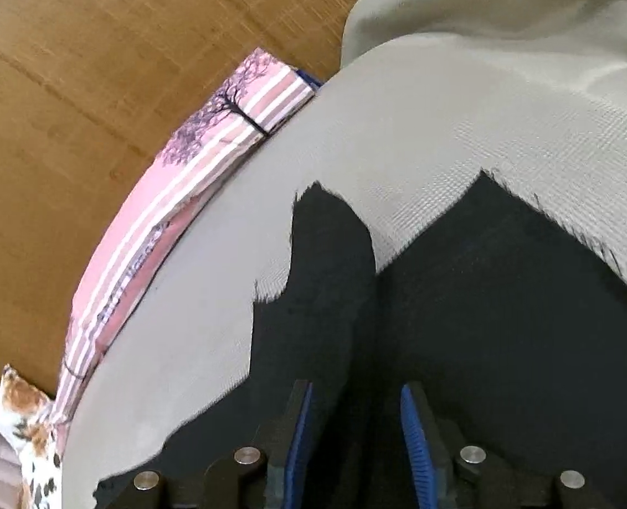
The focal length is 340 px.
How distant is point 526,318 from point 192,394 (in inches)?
10.18

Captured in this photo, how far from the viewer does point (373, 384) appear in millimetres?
146

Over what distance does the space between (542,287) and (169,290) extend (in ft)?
1.349

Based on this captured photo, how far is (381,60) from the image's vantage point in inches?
13.98

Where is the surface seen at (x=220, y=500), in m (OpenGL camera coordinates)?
(-0.022, -0.052, -0.059)

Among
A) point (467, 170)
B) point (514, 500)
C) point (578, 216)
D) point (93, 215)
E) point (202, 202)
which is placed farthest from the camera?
point (93, 215)

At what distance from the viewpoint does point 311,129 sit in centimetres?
36.1

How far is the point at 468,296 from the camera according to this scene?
13.9 cm

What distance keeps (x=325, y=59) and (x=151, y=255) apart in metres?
0.409

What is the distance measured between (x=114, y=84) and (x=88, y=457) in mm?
632

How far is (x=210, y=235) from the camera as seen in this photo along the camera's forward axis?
398 mm

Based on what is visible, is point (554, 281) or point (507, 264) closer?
point (554, 281)

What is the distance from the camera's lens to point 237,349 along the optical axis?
246 millimetres

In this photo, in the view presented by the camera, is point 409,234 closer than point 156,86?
Yes

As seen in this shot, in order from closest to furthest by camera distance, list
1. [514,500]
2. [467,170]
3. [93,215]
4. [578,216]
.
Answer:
1. [514,500]
2. [578,216]
3. [467,170]
4. [93,215]

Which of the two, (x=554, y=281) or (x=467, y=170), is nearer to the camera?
(x=554, y=281)

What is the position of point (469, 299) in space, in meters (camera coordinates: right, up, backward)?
(0.068, -0.018, -0.138)

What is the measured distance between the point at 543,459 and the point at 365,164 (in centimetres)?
22.3

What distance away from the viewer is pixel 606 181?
11.4 cm

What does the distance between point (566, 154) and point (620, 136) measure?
35mm

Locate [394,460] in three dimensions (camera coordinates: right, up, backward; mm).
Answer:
(31, -82, -117)

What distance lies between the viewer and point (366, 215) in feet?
0.723

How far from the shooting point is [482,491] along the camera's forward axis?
0.055 m
